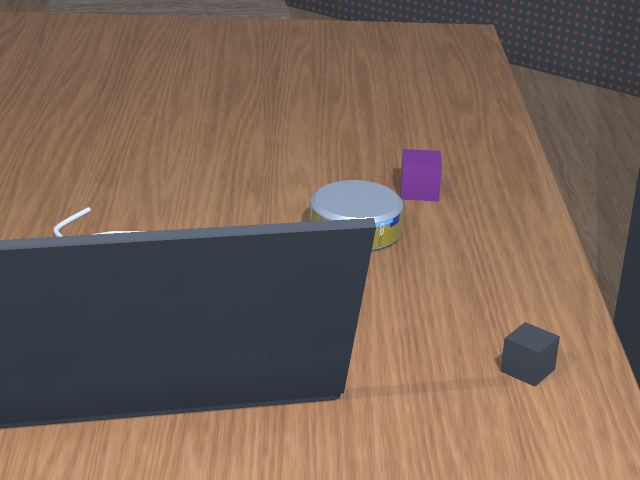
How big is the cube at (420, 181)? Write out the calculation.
Real size: about 4.9 cm
Edge pixels: (419, 199), (422, 150)
Size in pixels = sqrt((422 - 419)^2 + (199 - 150)^2) = 49 px
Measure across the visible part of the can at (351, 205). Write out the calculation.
Real size: about 8.6 cm
Edge pixels: (318, 190), (401, 229)
Size in pixels = sqrt((401 - 318)^2 + (229 - 190)^2) = 92 px
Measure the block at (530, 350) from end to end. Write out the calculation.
Real size: about 4.3 cm
Edge pixels: (519, 379), (540, 328)
Size in pixels = sqrt((540 - 519)^2 + (379 - 328)^2) = 55 px
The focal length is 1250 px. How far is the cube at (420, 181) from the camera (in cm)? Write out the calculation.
Depth = focal length * real size / size in pixels = 1250 * 4.9 / 49 = 125.0 cm
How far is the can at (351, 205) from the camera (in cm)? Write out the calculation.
Depth = focal length * real size / size in pixels = 1250 * 8.6 / 92 = 116.8 cm
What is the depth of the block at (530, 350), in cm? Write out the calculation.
Depth = focal length * real size / size in pixels = 1250 * 4.3 / 55 = 97.7 cm
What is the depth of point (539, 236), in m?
1.168
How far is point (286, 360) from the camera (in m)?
0.881
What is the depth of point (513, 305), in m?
1.058
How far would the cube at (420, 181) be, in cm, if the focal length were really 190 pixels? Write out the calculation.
Depth = focal length * real size / size in pixels = 190 * 4.9 / 49 = 19.0 cm
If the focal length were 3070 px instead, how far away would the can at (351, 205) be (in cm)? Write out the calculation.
Depth = focal length * real size / size in pixels = 3070 * 8.6 / 92 = 287.0 cm
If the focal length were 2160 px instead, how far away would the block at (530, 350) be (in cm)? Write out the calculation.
Depth = focal length * real size / size in pixels = 2160 * 4.3 / 55 = 168.9 cm
